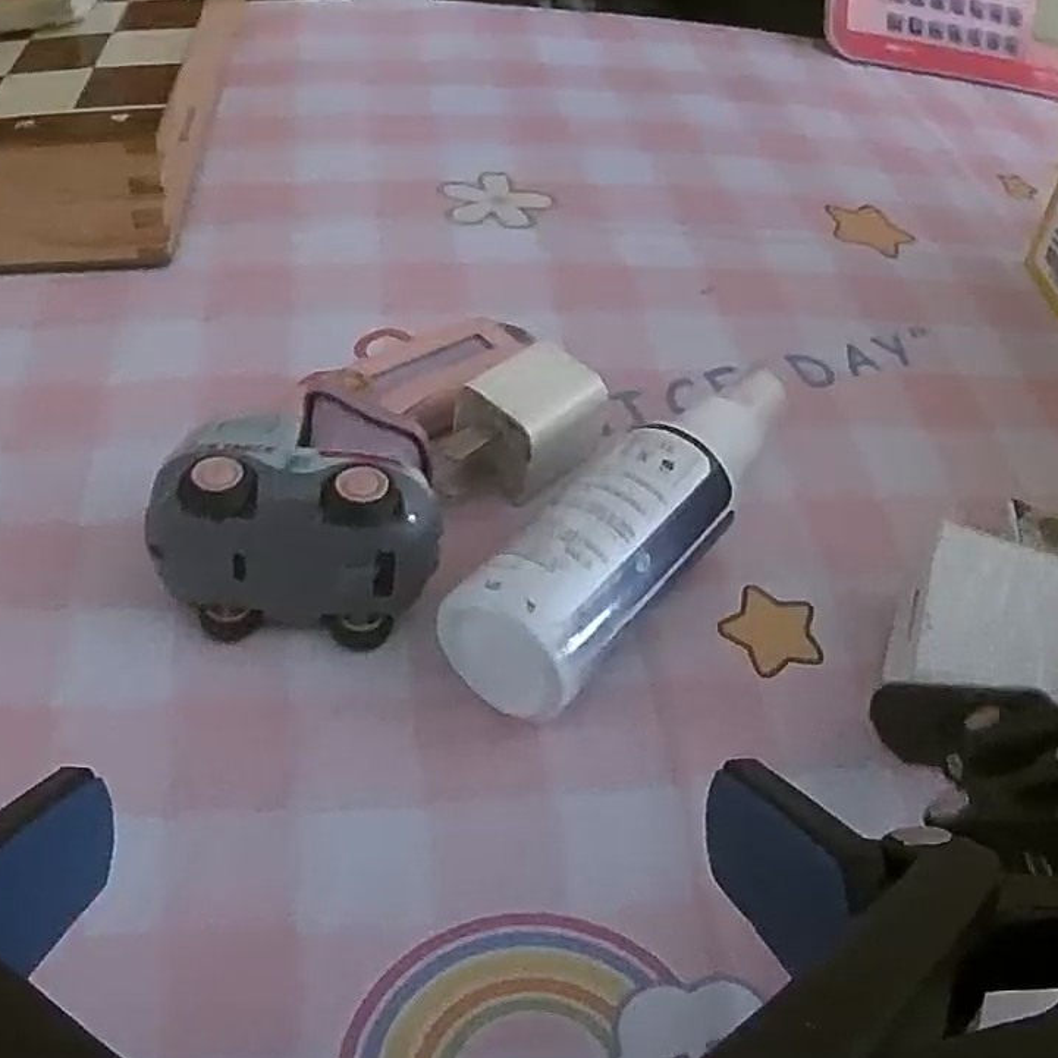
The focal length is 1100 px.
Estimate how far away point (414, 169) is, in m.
0.38
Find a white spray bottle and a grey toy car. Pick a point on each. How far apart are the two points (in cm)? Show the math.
White spray bottle: pixel (590, 573), depth ≈ 22.1 cm
Grey toy car: pixel (289, 537), depth ≈ 22.5 cm
Difference in the image plane ≈ 6.2 cm
Depth difference = 22.5 - 22.1 = 0.4 cm
Distance = √(difference in the image plane² + depth difference²) = √(6.2² + 0.4²) = 6.2 cm
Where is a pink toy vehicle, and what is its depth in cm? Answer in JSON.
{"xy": [413, 370], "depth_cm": 28.7}
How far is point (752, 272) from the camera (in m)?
0.35
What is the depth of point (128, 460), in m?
0.28
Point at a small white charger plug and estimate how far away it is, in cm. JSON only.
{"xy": [531, 426], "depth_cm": 25.8}
